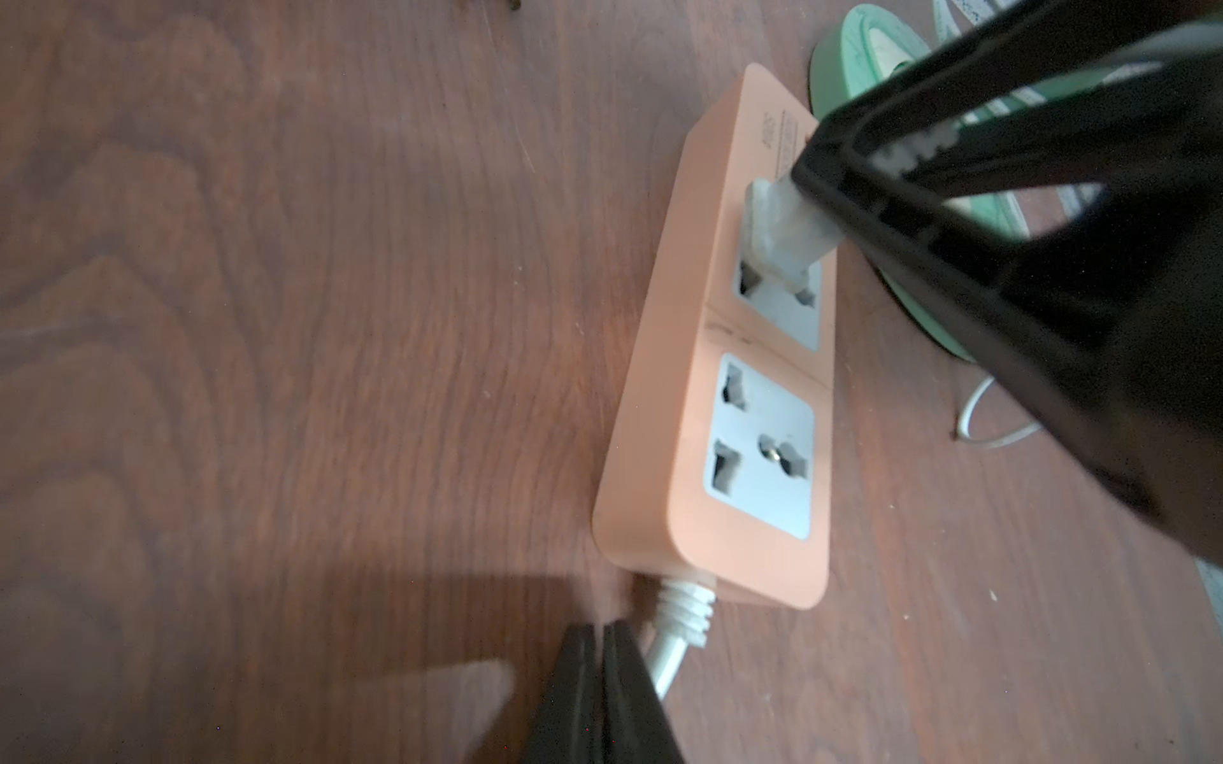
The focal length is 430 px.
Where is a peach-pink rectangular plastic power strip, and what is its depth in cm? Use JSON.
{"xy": [688, 409], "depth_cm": 8.9}
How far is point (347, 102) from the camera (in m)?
0.098
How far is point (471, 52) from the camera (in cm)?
11.8
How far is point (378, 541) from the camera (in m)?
0.081
